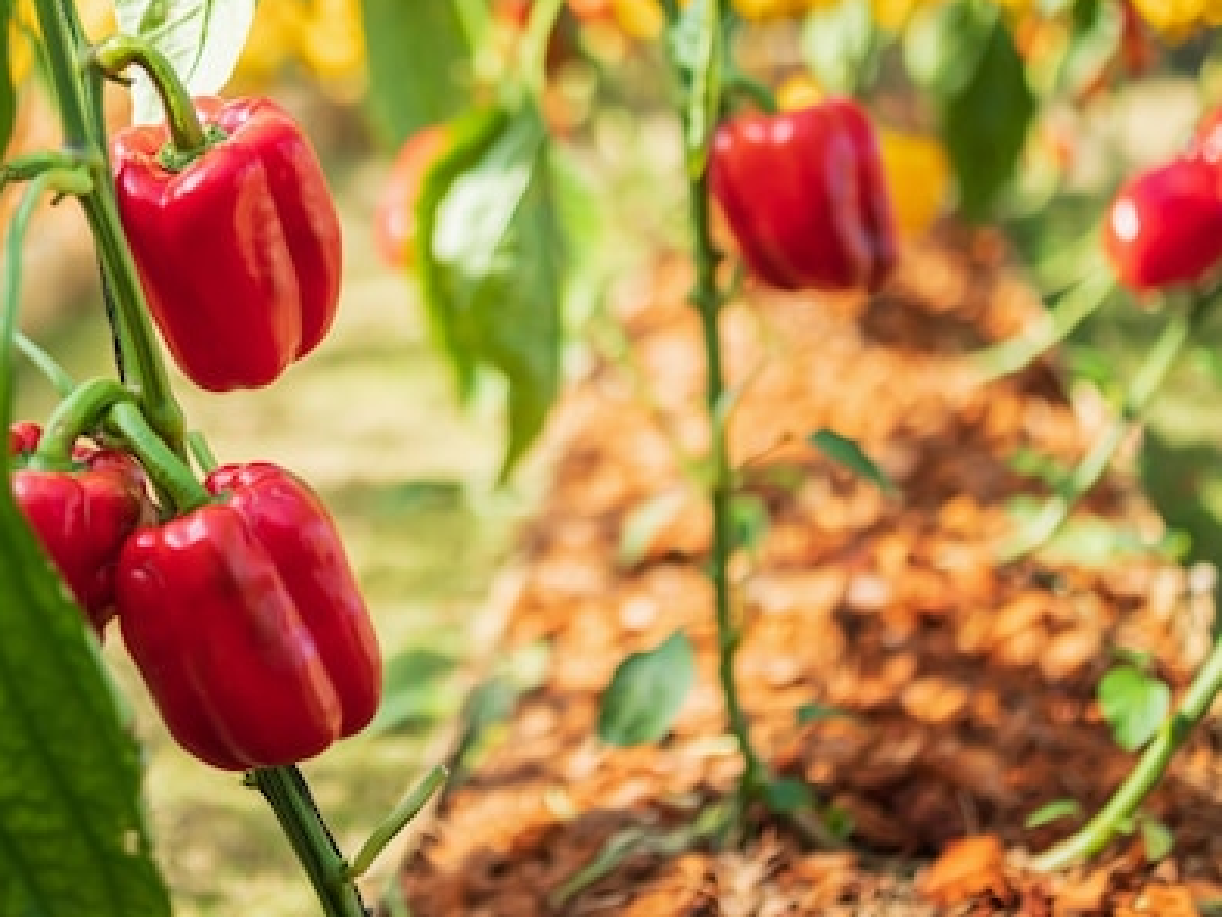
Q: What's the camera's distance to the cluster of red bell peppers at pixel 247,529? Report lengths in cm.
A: 88.1 cm
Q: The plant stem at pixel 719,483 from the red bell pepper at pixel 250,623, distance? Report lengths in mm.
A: 388 mm
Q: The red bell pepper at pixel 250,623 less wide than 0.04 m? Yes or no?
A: no
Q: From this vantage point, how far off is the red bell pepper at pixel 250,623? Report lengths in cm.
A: 87.2 cm
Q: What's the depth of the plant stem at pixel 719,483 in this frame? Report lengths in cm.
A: 120.9 cm
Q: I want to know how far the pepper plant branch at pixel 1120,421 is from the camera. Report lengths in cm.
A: 145.8 cm
